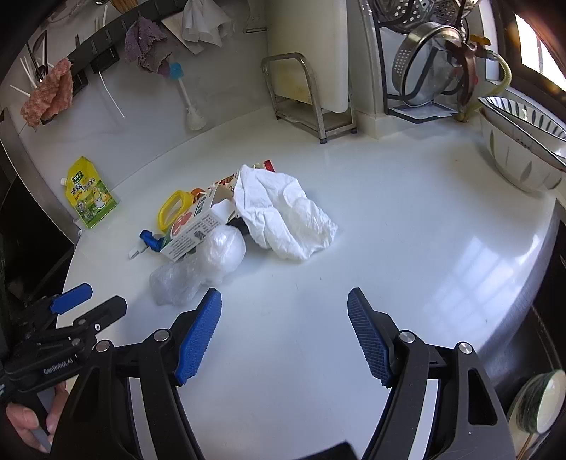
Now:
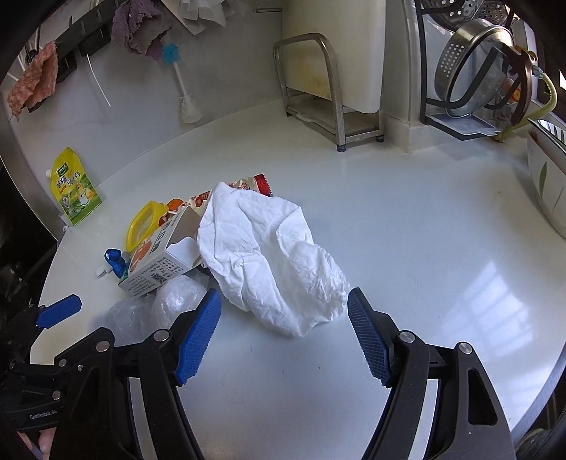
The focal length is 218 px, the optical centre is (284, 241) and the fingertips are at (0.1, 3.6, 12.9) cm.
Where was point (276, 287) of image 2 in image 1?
[286, 227]
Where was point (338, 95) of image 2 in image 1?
[316, 100]
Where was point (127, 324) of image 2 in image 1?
[169, 279]
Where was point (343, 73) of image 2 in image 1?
[319, 82]
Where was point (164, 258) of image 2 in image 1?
[208, 216]
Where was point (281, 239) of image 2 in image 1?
[286, 197]
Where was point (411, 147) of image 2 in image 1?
[379, 134]
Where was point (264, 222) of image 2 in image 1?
[274, 188]
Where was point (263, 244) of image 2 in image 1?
[274, 202]
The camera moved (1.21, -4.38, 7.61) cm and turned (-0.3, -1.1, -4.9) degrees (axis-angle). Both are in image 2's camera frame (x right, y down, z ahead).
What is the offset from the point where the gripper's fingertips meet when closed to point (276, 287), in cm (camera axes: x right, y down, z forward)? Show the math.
In image 1: (286, 227)
Lens distortion: small
Without the rotation = (286, 227) rotated by (0.3, 1.1, 4.9) degrees = (291, 226)
Shift in y = 226 − 287 = -61 px
Pixels from centre = 226 − 241 = -15 px
Depth = (focal length × move down − pixels from centre × move ahead) ÷ shift = (218 × (-4.38) − (-15) × 7.61) ÷ (-61) = (-954.84 − (-114.15)) ÷ (-61) = -840.69 ÷ (-61) = 13.8 cm
Right of the camera = (x − centre x) × depth ÷ focal length = (276 − 284) × 13.8 ÷ 218 = -0.5 cm
Down from the camera = (y − centre y) × depth ÷ focal length = (287 − 241) × 13.8 ÷ 218 = 2.9 cm
From the fingertips = (right, down, depth) − fingertips = (-0.5, 2.9, 13.8) − (0.1, 3.6, 12.9) = (-0.6, -0.7, 0.9) cm
Between the fingers? maybe
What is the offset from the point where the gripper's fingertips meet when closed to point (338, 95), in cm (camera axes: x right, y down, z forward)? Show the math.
In image 1: (316, 100)
Lens distortion: too large to triangulate
Depth by eye ≈ 21.3 cm
Right of the camera ≈ 6.5 cm
Down from the camera ≈ -17.6 cm
From the fingertips = (right, down, depth) − fingertips = (6.5, -17.6, 21.3) − (0.1, 3.6, 12.9) = (6.4, -21.2, 8.4) cm
Between the fingers? no
